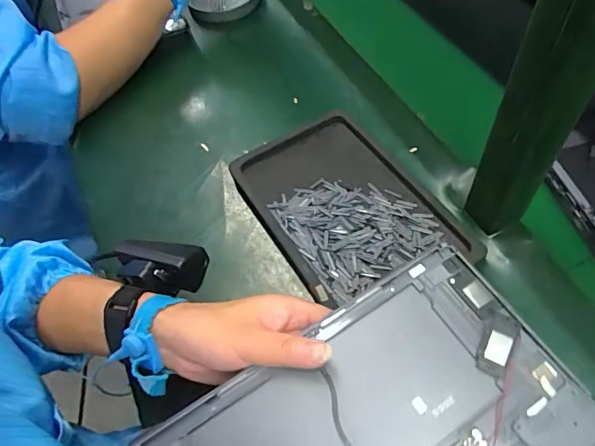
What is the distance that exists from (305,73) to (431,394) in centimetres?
46.4

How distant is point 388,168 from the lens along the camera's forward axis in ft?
1.55

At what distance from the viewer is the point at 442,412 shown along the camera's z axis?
26.1 cm

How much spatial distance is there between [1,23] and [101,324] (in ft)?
1.22

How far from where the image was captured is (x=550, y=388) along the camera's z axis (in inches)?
10.15

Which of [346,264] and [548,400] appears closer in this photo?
[548,400]

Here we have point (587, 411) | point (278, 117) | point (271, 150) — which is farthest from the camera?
point (278, 117)

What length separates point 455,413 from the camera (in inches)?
10.20

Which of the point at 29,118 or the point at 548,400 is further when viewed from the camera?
the point at 29,118

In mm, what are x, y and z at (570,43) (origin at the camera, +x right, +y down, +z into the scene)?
(171, -112, 262)

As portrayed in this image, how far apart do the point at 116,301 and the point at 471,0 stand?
75.0cm

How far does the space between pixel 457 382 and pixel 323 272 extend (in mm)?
169

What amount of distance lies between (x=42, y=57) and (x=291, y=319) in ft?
1.41

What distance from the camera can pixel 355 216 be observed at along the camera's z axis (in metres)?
0.44

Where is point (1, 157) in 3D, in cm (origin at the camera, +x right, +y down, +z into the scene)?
(-43.3, -9.6, 69.7)

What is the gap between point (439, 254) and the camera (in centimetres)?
31.3

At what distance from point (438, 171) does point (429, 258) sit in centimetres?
19.3

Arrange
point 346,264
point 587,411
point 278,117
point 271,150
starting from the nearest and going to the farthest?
point 587,411
point 346,264
point 271,150
point 278,117

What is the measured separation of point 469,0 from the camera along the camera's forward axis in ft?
2.47

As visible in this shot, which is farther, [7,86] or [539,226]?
[7,86]

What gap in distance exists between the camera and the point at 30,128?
542 mm

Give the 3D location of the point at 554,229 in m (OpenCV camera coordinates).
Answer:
(0.259, 0.007, 0.417)

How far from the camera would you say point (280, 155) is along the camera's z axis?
1.656ft
